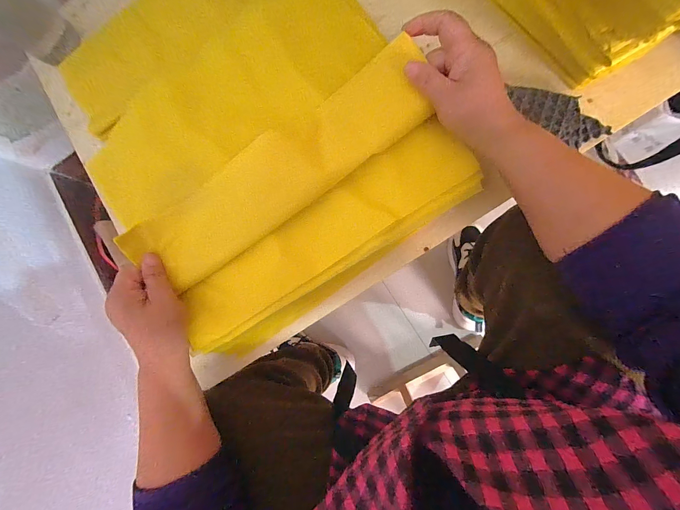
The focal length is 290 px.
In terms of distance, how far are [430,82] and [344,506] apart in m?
0.351

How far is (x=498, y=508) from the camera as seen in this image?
143mm

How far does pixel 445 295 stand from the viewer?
75.1 cm

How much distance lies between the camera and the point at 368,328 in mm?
758

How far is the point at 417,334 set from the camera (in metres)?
0.723

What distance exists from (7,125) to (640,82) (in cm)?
119.5

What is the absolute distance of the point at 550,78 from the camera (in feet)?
1.119

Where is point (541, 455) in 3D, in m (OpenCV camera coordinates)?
(0.114, 0.113, 0.162)

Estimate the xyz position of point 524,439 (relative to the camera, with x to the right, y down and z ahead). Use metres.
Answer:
(0.111, 0.111, 0.172)

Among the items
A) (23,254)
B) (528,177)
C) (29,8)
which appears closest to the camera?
(528,177)

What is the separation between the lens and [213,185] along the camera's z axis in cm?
30.4

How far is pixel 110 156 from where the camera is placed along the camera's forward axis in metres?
0.352

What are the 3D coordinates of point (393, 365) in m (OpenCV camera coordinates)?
(0.137, 0.287, 0.743)

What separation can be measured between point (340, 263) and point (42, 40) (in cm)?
57.0

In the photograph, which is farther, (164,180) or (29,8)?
(29,8)

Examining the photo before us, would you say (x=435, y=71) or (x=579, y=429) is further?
(x=435, y=71)

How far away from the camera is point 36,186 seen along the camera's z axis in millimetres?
776

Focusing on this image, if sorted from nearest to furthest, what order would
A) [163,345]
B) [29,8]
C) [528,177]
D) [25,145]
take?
[528,177]
[163,345]
[29,8]
[25,145]

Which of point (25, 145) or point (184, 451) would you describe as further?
point (25, 145)

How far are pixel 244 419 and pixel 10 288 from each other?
0.590 m

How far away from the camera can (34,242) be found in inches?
26.37

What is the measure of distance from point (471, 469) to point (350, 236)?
0.665ft

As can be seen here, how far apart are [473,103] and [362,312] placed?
0.580 m
